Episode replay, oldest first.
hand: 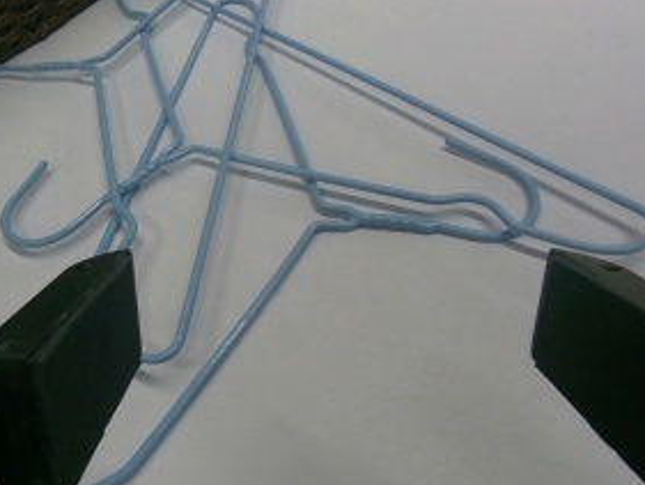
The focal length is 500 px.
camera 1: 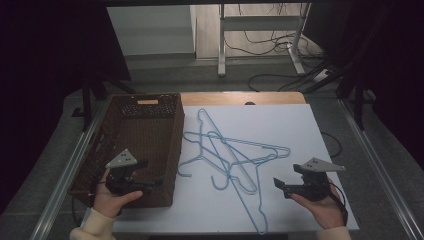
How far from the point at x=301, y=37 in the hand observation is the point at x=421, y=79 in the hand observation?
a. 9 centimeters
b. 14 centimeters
a. 9 centimeters
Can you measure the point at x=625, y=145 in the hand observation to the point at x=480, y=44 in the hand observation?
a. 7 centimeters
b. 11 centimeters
b. 11 centimeters
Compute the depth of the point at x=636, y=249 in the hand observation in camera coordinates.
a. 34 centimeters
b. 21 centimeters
b. 21 centimeters
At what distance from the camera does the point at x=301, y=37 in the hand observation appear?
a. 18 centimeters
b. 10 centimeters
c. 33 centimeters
c. 33 centimeters
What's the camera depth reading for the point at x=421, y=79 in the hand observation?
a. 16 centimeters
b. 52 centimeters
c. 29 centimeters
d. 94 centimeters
c. 29 centimeters
